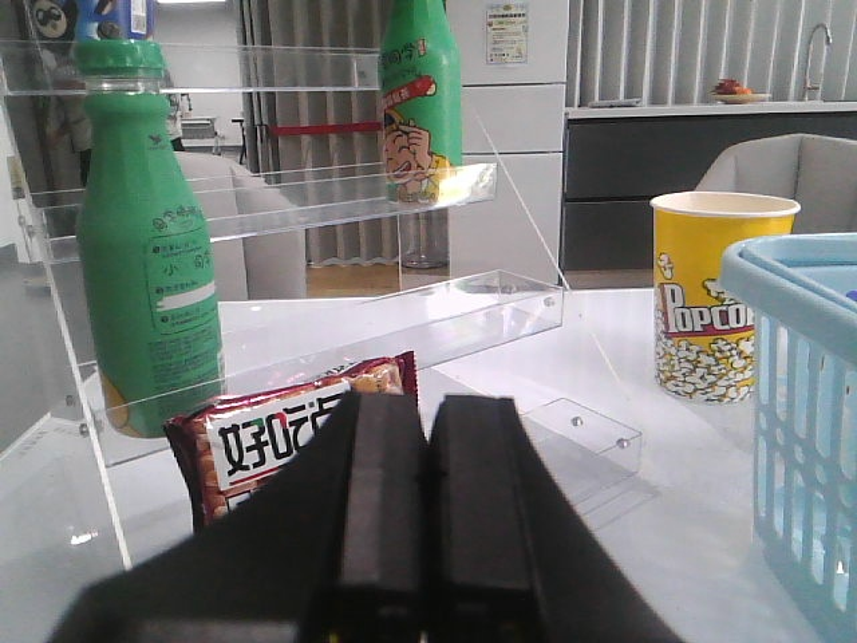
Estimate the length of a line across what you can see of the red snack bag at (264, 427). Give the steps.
True size ≈ 12.4 cm
Endpoints: (184, 475), (382, 357)
Size in the image = √((382 − 184)² + (475 − 357)²) = 230 px
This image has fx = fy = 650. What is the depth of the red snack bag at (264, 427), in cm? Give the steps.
Depth = focal length × true size ÷ size in the image = 650 × 12.4 ÷ 230 = 35.0 cm
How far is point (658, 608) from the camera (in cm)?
36.7
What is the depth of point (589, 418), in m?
0.577
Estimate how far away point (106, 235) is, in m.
0.328
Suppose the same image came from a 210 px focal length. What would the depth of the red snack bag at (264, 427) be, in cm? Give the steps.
Depth = focal length × true size ÷ size in the image = 210 × 12.4 ÷ 230 = 11.3 cm
